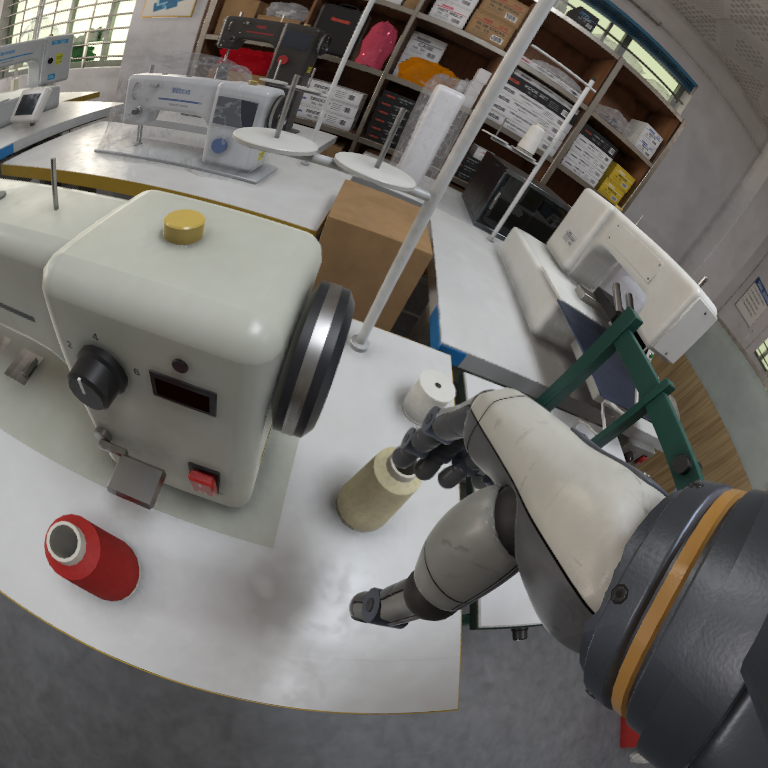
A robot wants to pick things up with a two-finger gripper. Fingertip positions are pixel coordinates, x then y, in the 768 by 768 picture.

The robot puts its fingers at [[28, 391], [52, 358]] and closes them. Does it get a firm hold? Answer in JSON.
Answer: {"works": false, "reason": "misses"}

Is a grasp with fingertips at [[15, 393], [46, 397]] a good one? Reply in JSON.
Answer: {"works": false, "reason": "misses"}

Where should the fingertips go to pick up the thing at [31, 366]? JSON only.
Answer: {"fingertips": [[19, 385], [44, 354]]}

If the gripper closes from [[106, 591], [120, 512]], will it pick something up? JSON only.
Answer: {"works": false, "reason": "slips"}

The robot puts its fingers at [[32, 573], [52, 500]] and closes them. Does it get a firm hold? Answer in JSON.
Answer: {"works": false, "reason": "misses"}

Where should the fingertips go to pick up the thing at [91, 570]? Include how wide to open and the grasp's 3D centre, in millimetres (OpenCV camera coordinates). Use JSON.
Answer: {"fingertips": [[68, 594], [99, 513]], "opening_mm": 70, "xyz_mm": [-219, 123, 167]}

